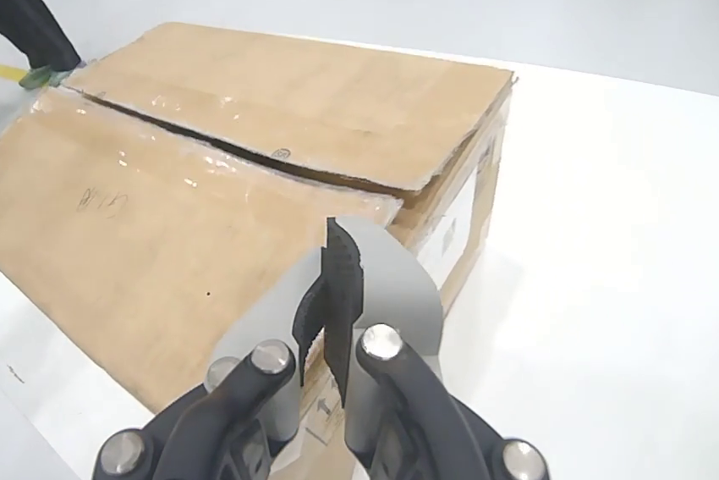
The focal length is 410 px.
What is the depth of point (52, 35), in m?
1.90
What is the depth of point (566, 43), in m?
1.40
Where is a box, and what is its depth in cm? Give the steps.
Location: (156, 191)
Edges: (6, 274), (509, 91)
Span in the image = √((509 − 6)² + (274 − 91)²) = 535 px
Physical span ≈ 29.5 cm
Distance from the camera = focal length × physical span / span in the image = 410 × 29.5 / 535 = 22.6 cm
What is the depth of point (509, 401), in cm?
27.9
